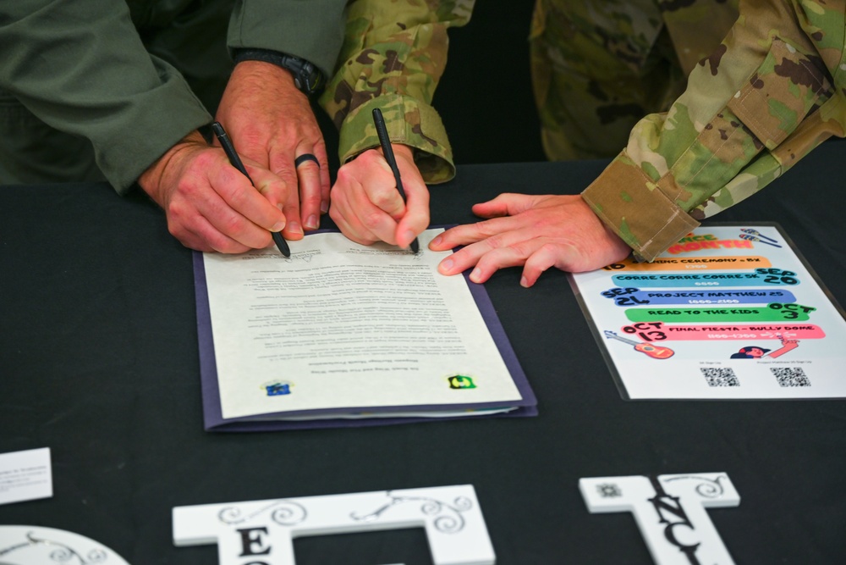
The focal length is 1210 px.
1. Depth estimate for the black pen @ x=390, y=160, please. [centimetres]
101.4 cm
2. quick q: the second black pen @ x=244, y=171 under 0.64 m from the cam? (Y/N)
N
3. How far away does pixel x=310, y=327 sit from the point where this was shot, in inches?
35.5 in
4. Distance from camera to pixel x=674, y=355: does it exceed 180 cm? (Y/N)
N
